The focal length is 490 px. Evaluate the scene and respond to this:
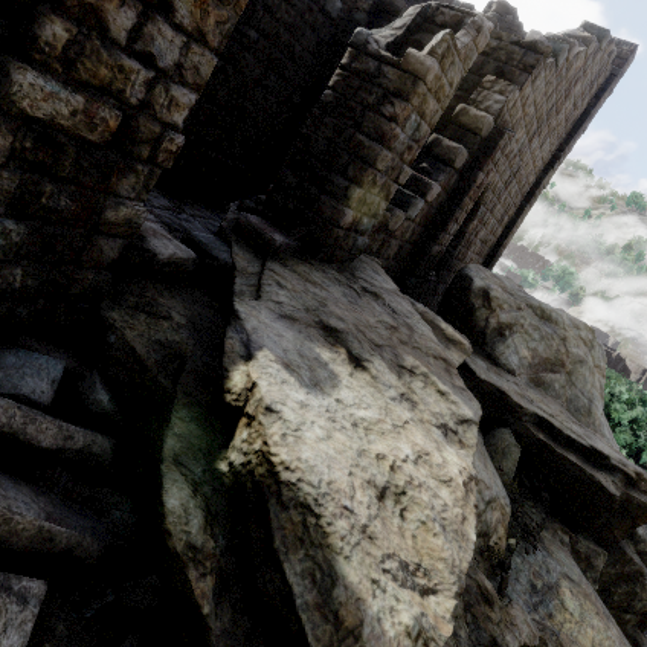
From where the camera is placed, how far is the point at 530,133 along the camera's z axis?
556 inches

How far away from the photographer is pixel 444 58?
6.37 meters

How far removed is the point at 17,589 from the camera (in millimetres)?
2633

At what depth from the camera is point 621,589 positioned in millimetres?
12132

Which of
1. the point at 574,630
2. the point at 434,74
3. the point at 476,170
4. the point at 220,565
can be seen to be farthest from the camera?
the point at 476,170

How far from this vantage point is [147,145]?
362cm

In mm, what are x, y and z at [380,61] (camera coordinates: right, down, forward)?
(818, -3716, 6471)

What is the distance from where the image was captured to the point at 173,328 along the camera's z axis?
4.51m

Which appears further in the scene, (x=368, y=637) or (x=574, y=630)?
(x=574, y=630)

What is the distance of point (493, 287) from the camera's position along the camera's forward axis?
39.2 feet

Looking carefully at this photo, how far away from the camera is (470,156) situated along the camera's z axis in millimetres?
10803

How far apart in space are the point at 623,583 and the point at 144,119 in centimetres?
1401

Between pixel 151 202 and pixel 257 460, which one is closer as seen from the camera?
pixel 257 460

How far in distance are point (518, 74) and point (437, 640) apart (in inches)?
459

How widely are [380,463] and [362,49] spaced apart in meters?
5.71

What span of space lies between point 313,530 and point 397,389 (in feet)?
7.92

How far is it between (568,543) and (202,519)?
9257mm

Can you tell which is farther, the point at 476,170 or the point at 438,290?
the point at 438,290

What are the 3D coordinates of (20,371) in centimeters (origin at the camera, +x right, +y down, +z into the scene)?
(-221, 33, 365)

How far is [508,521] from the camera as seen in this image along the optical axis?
26.8ft

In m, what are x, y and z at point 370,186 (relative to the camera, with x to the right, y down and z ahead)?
(0.69, -2.03, 6.96)

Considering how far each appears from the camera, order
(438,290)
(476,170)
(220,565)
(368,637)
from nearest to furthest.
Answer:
(368,637), (220,565), (476,170), (438,290)

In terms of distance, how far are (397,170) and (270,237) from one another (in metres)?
2.35
